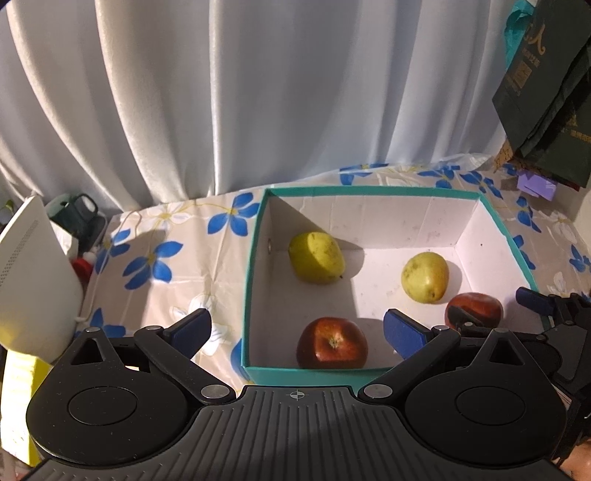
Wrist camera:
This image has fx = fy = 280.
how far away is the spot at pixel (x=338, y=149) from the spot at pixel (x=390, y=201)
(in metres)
Straight line: 0.222 m.
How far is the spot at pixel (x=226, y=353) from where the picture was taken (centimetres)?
I'd estimate 28.7 cm.
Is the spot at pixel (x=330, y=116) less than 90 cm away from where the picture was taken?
yes
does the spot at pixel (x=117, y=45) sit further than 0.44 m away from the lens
no
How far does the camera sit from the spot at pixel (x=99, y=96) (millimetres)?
310 mm from the camera.
